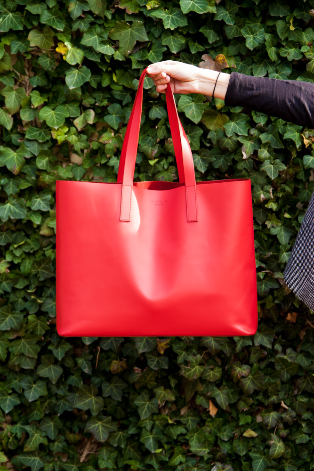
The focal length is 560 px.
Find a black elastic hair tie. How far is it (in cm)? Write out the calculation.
Pixel: (215, 84)
Opposite edges: (212, 97), (220, 70)
Size in the image = sqrt((220 - 212)**2 + (97 - 70)**2) = 28 px
Physical size ~ 5.7 cm
Depth = focal length * physical size / size in the image = 560 * 5.7 / 28 = 114.0 cm
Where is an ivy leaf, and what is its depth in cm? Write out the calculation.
Pixel: (170, 17)
Opposite edges: (148, 12), (187, 21)
Size in the image = sqrt((187 - 148)**2 + (21 - 12)**2) = 40 px
Physical size ~ 9.8 cm
Depth = focal length * physical size / size in the image = 560 * 9.8 / 40 = 137.2 cm
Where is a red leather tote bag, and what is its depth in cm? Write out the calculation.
Pixel: (156, 250)
Opposite edges: (56, 231), (255, 271)
Size in the image = sqrt((255 - 56)**2 + (271 - 231)**2) = 203 px
Physical size ~ 39.0 cm
Depth = focal length * physical size / size in the image = 560 * 39.0 / 203 = 107.6 cm
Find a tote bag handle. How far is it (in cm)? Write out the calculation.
Pixel: (178, 148)
Opposite edges: (144, 69), (188, 222)
Size in the image = sqrt((188 - 144)**2 + (222 - 69)**2) = 159 px
Physical size ~ 31.5 cm
Depth = focal length * physical size / size in the image = 560 * 31.5 / 159 = 110.9 cm
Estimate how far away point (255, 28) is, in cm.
140.8
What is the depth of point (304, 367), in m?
1.547
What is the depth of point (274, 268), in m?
1.492
